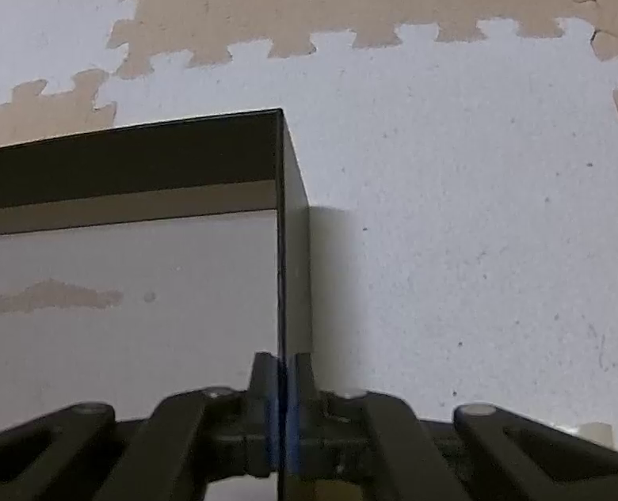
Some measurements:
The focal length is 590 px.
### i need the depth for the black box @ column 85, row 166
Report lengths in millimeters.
233 mm.

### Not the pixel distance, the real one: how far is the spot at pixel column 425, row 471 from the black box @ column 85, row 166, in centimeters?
Approximately 20.5 cm.

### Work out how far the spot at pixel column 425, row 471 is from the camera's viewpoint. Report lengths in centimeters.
Roughly 7.0 cm from the viewpoint.

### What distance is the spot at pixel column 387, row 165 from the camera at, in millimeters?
Approximately 271 mm.

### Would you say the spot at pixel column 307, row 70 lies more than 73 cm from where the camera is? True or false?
false

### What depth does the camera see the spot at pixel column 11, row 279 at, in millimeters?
Its depth is about 268 mm.

